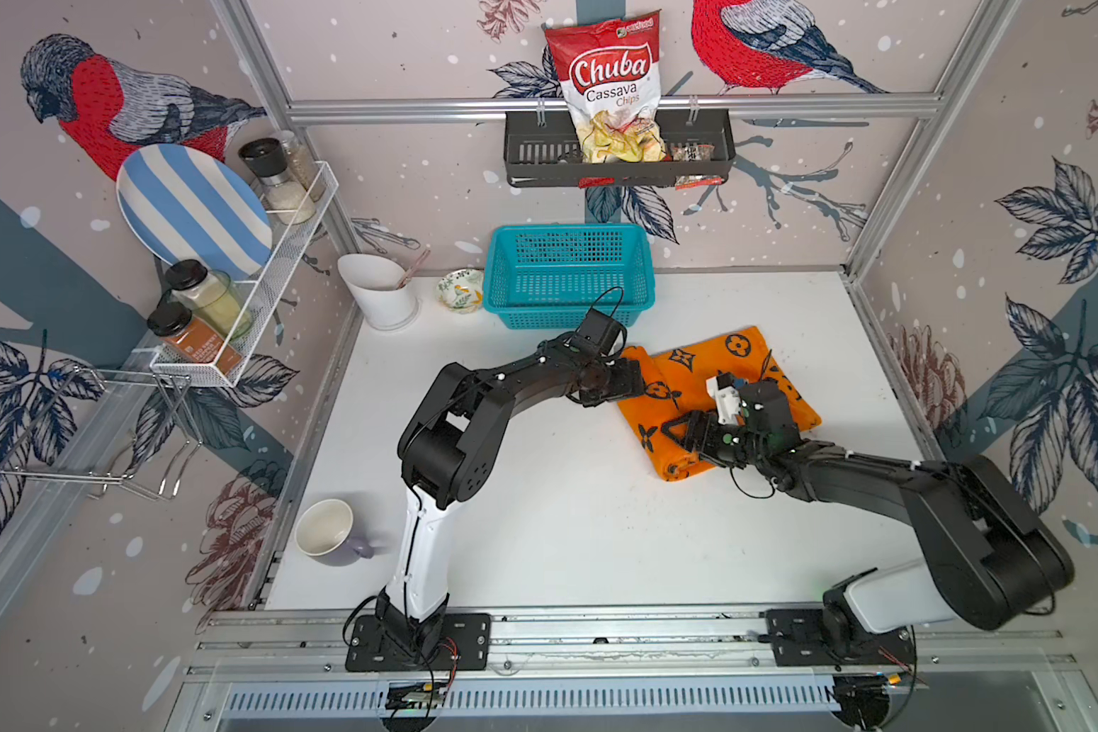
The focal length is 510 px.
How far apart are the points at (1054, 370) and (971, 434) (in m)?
0.209
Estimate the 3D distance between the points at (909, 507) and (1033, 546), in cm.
9.9
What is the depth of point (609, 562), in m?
0.834
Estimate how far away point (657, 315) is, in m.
1.132
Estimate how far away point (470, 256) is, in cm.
125.6
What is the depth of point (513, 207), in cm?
116.3
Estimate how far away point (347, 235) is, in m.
1.167
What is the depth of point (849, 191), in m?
1.149
